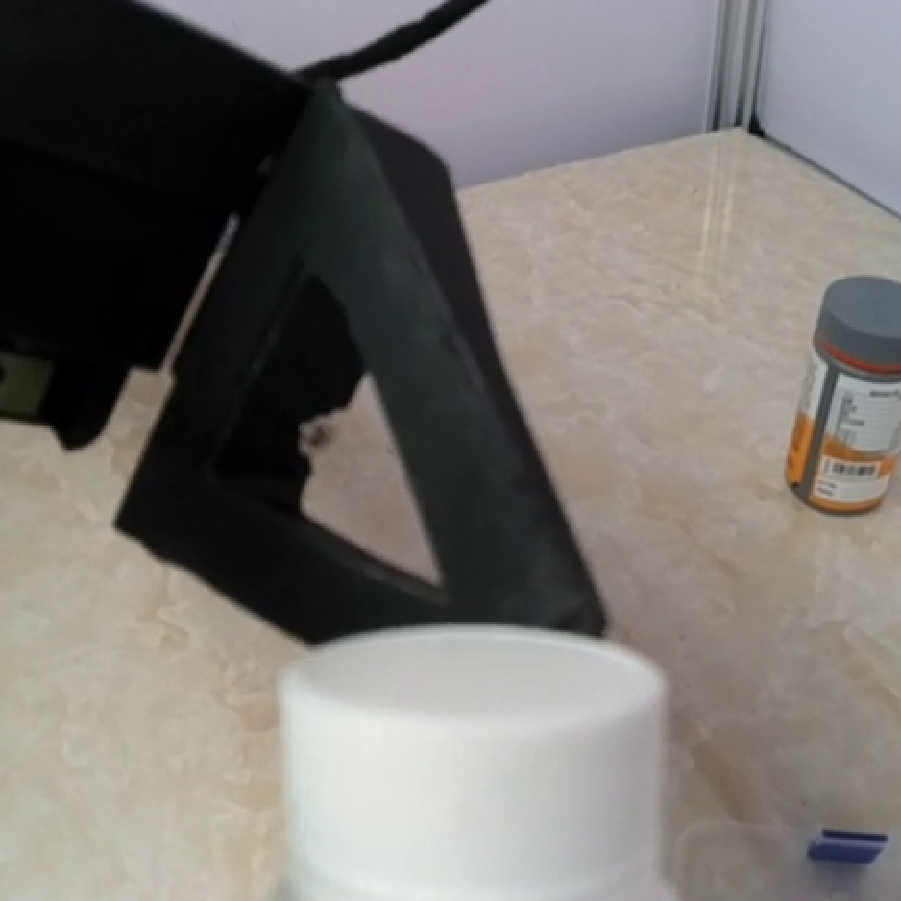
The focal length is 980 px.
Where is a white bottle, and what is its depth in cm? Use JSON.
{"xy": [477, 767], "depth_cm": 5.6}
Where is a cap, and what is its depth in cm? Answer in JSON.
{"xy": [876, 321], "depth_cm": 40.2}
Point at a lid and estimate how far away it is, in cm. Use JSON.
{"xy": [740, 873], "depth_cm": 33.2}
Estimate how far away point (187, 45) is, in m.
0.106
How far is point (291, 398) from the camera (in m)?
0.128
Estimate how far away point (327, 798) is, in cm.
5.9
